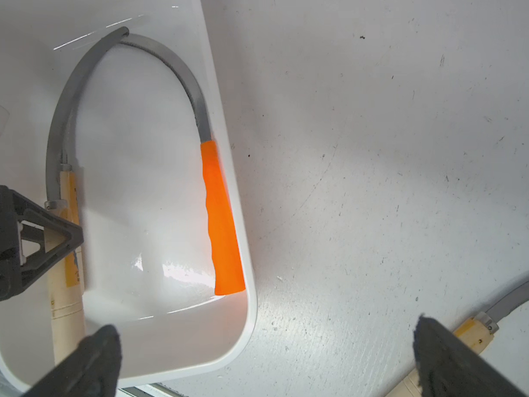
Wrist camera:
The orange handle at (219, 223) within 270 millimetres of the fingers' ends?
Yes

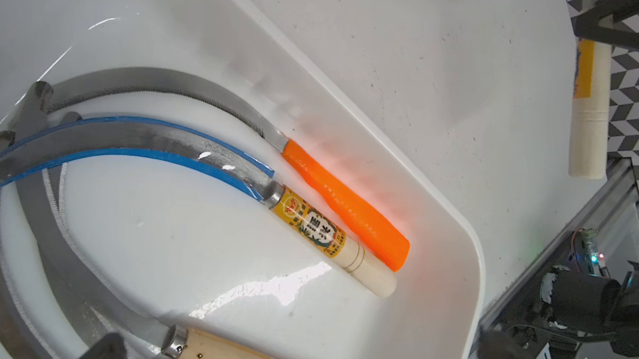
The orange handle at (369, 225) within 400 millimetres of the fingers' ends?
Yes

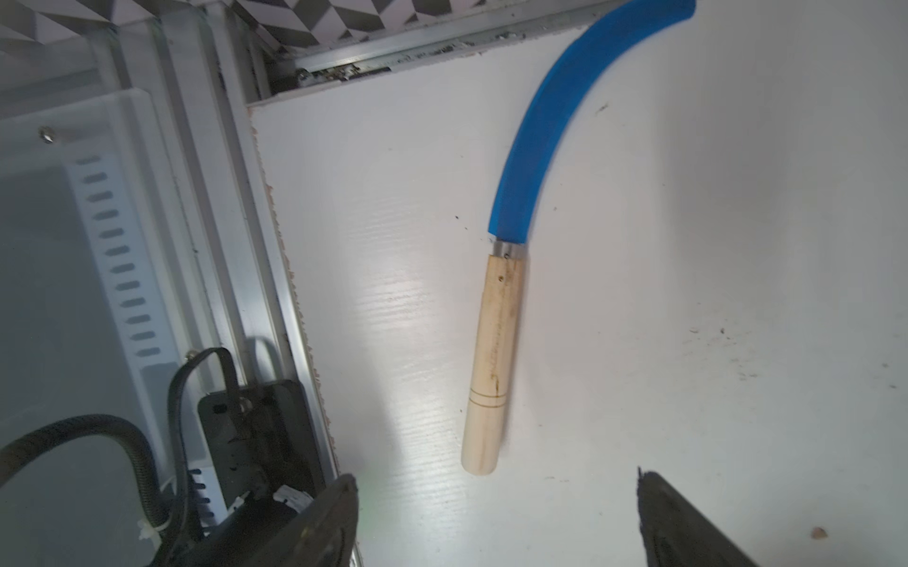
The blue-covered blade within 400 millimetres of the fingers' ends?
Yes

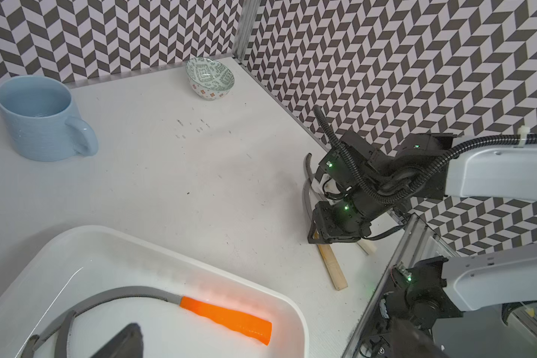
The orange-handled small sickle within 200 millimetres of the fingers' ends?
No

